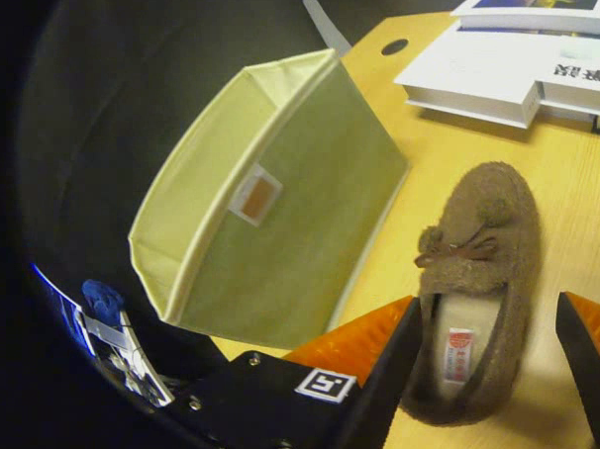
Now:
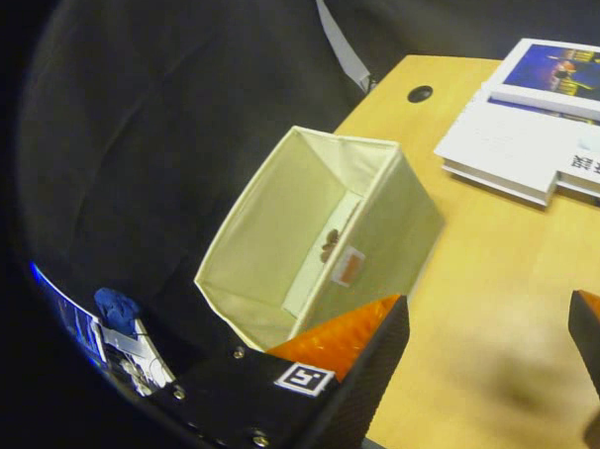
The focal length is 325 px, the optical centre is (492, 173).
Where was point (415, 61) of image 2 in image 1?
[393, 22]
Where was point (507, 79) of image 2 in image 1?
[478, 4]
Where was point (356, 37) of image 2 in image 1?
[334, 6]
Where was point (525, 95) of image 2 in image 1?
[497, 13]
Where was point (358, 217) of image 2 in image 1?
[271, 131]
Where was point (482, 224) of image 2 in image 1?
[454, 166]
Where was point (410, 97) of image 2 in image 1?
[384, 51]
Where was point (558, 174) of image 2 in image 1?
[538, 85]
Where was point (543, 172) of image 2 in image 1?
[519, 85]
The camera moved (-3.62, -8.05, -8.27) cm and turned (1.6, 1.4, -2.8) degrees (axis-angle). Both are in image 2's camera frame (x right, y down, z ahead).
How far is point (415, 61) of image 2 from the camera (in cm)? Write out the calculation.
In image 1: (393, 22)
Lens distortion: too large to triangulate
Depth ≈ 77.5 cm
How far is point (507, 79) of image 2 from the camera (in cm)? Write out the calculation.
In image 1: (478, 4)
Lens distortion: too large to triangulate
Depth ≈ 44.9 cm
